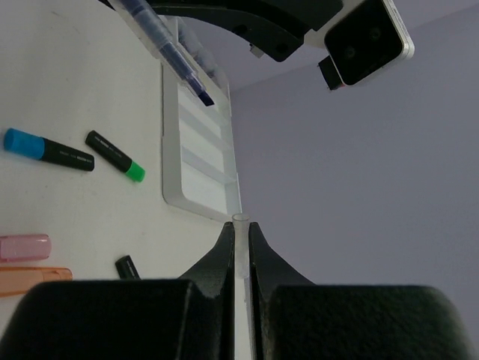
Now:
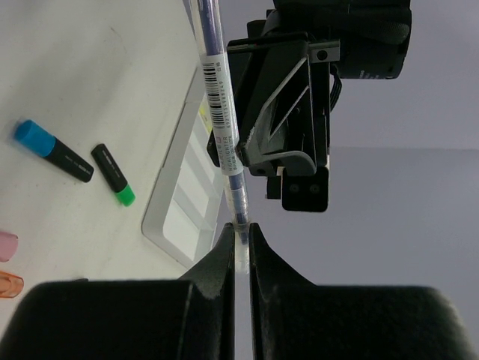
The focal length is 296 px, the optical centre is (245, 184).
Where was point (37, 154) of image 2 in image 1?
[32, 157]
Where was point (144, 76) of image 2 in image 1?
[107, 51]
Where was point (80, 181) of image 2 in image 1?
[85, 171]
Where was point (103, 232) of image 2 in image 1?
[127, 211]
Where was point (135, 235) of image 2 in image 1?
[159, 206]
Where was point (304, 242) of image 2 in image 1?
[328, 163]
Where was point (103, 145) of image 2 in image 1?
[94, 131]
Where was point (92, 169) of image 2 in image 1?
[92, 157]
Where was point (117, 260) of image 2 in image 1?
[151, 232]
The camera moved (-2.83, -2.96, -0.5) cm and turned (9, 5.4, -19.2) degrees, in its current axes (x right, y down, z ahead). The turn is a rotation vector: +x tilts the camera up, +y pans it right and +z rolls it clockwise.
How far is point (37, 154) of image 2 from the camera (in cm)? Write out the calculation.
In image 1: (32, 157)
Lens distortion: small
Without the rotation = (32, 157) rotated by (-9, -5.4, 19.2) degrees = (7, 126)
Parallax in x = 7 - 37 = -30 px
Pixels from centre = 7 - 245 = -238 px
Depth = (focal length · move right - pixels from centre · move ahead) / parallax = (296 · (-2.83) - (-238) · (-0.5)) / (-30) = (-837.68 - 119) / (-30) = -956.68 / (-30) = 31.9 cm
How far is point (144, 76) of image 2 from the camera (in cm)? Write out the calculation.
In image 1: (107, 51)
Lens distortion: small
Without the rotation = (107, 51) rotated by (-9, -5.4, 19.2) degrees = (126, 58)
Parallax in x = 126 - 144 = -18 px
Pixels from centre = 126 - 245 = -119 px
Depth = (focal length · move right - pixels from centre · move ahead) / parallax = (296 · (-2.83) - (-119) · (-0.5)) / (-18) = (-837.68 - 59.5) / (-18) = -897.18 / (-18) = 49.8 cm
